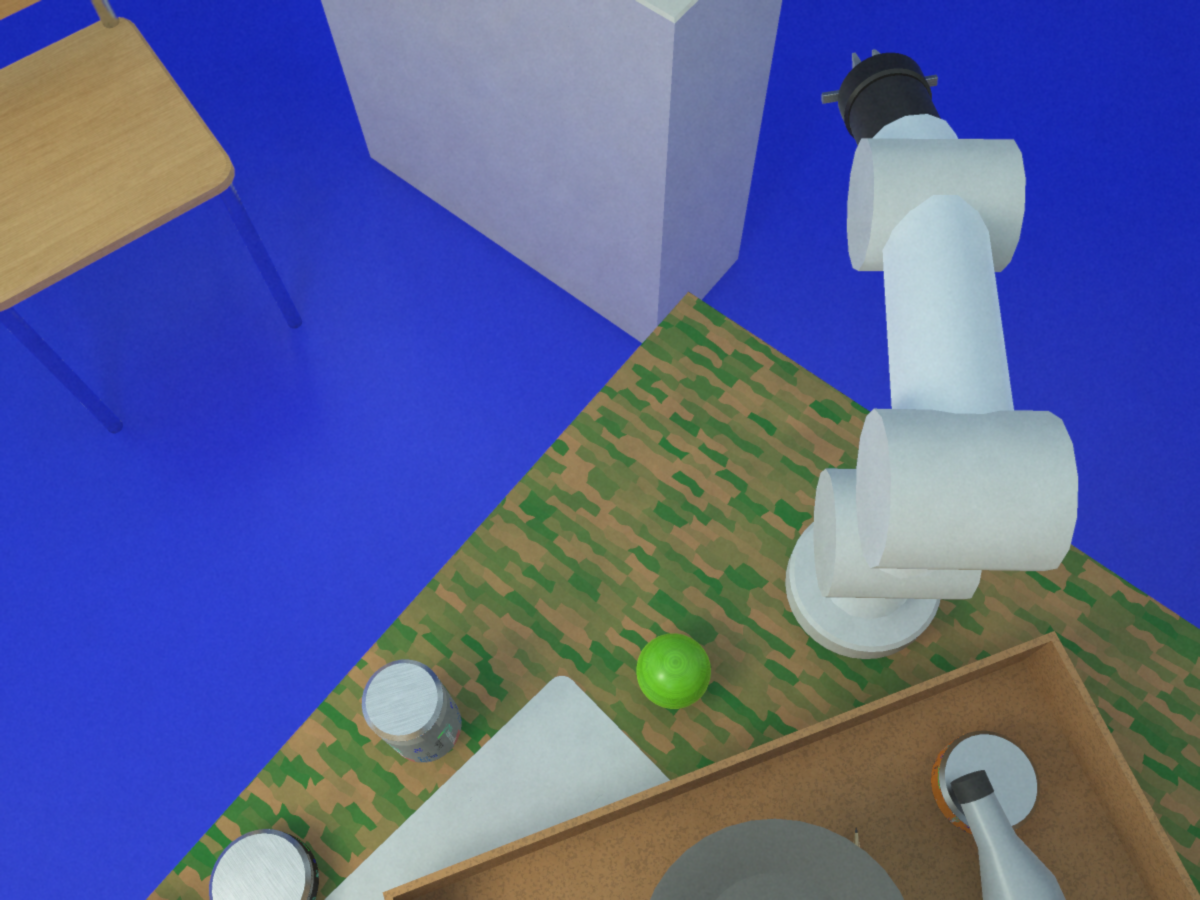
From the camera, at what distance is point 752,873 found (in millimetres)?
868

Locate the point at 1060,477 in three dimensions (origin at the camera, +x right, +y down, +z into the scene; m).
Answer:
(0.285, 0.017, 0.691)

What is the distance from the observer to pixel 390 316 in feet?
7.090

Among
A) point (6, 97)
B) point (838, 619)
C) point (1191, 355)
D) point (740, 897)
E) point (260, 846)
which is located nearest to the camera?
point (740, 897)

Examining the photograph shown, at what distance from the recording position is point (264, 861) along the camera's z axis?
36.74 inches

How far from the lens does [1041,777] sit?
3.219 feet

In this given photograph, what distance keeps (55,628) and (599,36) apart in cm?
134.0

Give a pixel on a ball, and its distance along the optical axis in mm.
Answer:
(673,671), 964 mm

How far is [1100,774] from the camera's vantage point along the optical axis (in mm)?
953

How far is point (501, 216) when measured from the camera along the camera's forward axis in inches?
83.07

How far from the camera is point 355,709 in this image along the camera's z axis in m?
1.020

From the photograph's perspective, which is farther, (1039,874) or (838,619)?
(838,619)

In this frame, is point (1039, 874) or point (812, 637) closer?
point (1039, 874)

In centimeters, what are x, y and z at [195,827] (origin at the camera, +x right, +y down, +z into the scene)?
(-64.5, 60.2, 178.4)

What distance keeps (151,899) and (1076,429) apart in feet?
5.607

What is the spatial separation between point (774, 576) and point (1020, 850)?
1.029ft

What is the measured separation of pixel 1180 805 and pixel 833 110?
1710 mm

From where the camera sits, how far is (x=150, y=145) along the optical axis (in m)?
1.761
